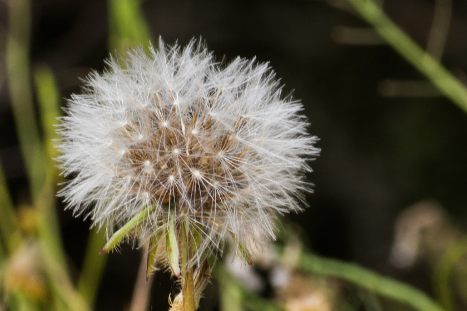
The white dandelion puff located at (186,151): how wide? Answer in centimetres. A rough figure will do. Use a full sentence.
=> The white dandelion puff located at (186,151) is roughly 4 cm across.
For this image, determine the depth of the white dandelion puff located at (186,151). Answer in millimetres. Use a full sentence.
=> Along the camera's viewing axis, the white dandelion puff located at (186,151) is 178 mm out.
